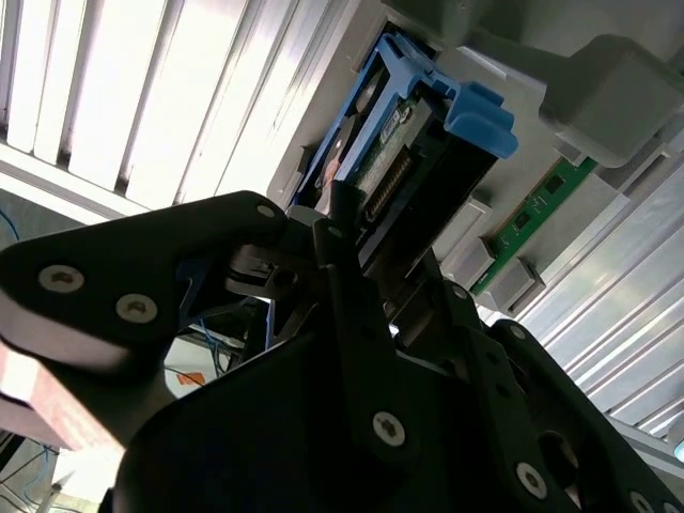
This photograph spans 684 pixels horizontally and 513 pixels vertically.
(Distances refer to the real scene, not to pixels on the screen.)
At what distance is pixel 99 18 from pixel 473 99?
0.753 ft

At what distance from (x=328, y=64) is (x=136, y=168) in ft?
0.483

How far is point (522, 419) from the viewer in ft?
0.266

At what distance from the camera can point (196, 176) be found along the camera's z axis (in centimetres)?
28.8

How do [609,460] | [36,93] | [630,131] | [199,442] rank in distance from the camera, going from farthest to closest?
[36,93] > [630,131] > [609,460] > [199,442]

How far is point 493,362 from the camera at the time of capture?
3.74 inches

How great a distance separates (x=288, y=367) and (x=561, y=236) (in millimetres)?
276

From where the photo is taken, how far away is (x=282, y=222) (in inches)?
4.40

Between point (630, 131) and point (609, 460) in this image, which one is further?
point (630, 131)

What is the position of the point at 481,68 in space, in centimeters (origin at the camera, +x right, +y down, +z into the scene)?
(8.0, -10.5, 23.9)

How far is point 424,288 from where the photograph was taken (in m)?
0.130

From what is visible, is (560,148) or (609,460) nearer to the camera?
(609,460)

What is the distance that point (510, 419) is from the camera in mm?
79

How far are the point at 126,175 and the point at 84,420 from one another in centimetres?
26.3

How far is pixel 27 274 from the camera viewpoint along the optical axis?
66 millimetres

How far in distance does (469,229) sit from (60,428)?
10.23 inches

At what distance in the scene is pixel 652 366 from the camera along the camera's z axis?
37.0 centimetres

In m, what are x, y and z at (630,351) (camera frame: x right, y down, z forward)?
(0.248, 0.083, 0.360)

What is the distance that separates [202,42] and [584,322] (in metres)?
0.347

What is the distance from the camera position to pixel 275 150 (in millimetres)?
275

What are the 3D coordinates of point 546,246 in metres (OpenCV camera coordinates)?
(0.146, -0.006, 0.300)

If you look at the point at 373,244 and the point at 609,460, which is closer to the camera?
the point at 609,460

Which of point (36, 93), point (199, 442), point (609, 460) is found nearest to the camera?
point (199, 442)
